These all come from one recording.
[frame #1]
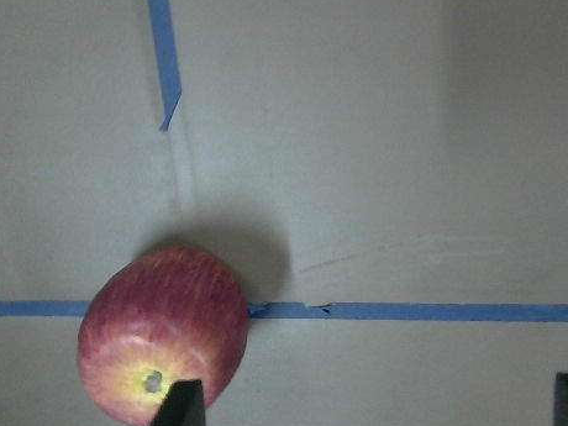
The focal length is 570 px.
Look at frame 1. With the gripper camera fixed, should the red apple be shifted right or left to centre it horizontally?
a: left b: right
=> b
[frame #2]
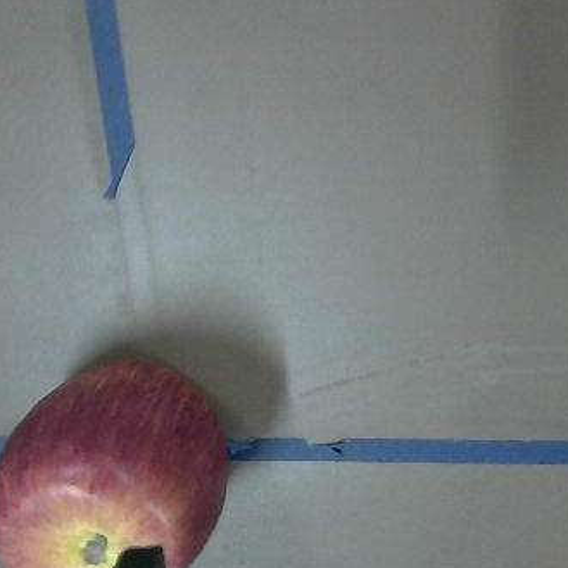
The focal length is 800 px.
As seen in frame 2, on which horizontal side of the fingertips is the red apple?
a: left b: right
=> a
